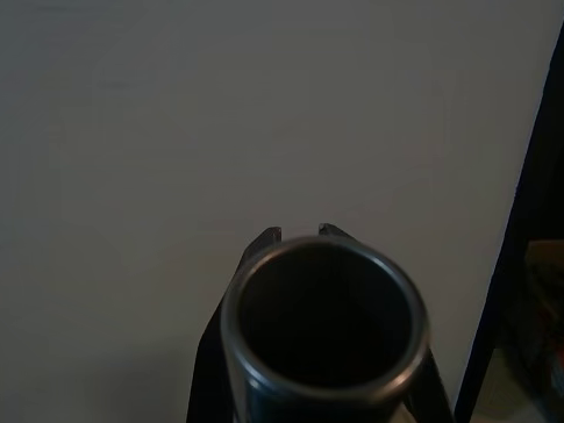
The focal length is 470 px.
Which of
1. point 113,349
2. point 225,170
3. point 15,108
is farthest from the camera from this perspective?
point 113,349

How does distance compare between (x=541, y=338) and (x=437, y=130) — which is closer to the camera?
(x=437, y=130)

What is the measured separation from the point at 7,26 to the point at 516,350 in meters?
0.947

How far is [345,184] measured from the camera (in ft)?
1.162

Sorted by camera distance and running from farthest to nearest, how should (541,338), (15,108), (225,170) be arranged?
(541,338) → (225,170) → (15,108)

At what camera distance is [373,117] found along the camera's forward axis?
1.066ft

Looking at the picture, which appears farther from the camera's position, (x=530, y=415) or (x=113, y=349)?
(x=530, y=415)

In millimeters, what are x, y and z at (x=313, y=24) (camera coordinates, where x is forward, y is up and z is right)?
(272, 110, 18)

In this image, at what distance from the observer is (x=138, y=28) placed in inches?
9.71

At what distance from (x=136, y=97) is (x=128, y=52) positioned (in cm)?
2.6

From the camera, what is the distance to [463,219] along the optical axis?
0.418 m

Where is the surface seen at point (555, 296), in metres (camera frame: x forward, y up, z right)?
(0.854, -0.156, 0.498)

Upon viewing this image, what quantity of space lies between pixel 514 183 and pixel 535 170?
0.019m

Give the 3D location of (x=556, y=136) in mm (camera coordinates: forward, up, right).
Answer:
(374, 60, 221)

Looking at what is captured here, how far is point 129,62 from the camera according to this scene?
0.256 m

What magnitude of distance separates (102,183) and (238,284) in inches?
10.31

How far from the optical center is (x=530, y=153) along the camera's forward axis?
1.266 feet

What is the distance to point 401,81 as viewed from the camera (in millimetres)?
313

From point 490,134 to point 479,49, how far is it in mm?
77

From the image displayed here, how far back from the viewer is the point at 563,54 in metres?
0.327

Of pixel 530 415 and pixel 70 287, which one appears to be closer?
pixel 70 287

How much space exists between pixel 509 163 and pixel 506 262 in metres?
0.129

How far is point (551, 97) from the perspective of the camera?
35.0cm
